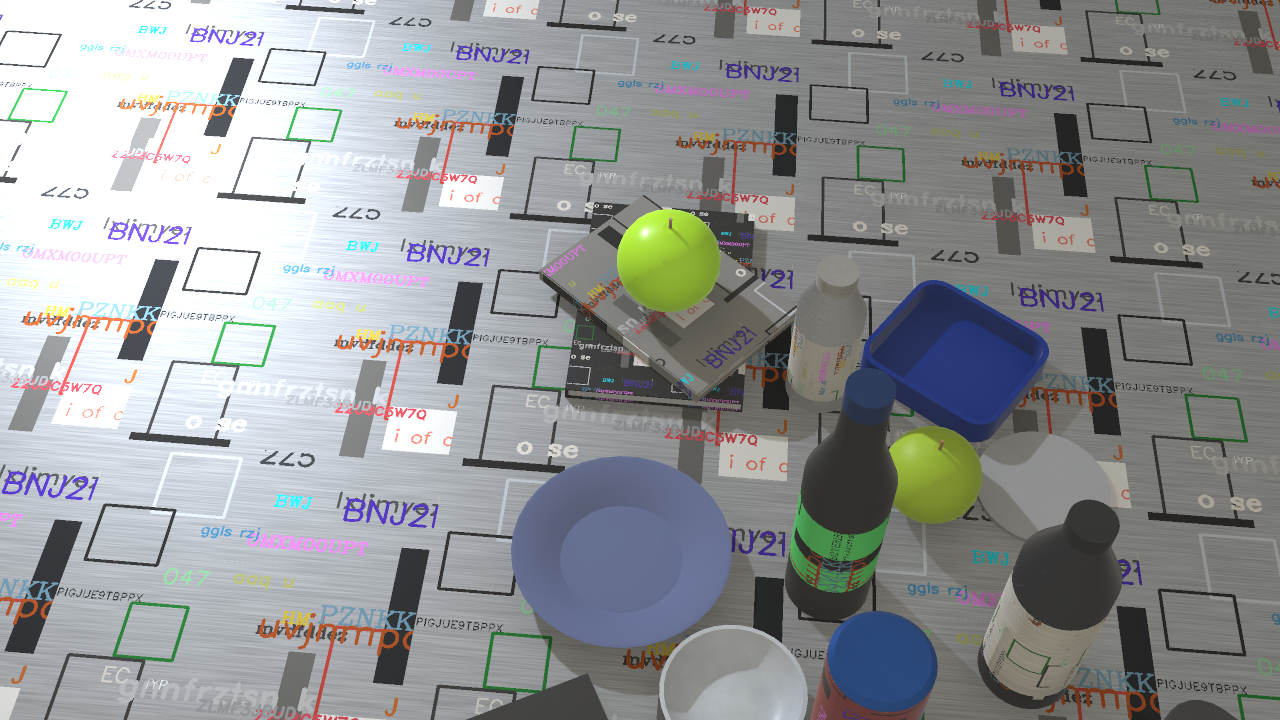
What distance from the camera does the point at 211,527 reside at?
1073 mm

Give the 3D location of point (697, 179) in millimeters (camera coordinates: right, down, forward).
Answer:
(51, -159, 1297)

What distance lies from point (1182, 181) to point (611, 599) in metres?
0.653

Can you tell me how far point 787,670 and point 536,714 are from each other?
0.170m

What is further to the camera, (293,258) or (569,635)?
(293,258)

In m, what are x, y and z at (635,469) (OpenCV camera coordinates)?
(-0.003, 0.081, 1.090)

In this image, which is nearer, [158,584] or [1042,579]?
[1042,579]

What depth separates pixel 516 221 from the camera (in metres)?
1.263

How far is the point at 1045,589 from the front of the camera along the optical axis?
0.892 meters

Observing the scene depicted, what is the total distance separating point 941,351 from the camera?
1.178m

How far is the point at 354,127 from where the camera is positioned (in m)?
1.332

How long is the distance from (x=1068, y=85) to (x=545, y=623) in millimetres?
730

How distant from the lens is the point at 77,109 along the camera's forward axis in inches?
52.83

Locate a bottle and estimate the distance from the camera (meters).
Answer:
[844,504], 0.920 meters

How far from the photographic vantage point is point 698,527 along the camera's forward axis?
106.5cm

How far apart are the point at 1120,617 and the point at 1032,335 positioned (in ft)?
0.781

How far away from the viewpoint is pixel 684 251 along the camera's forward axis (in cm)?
112.1

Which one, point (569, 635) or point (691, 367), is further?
point (691, 367)
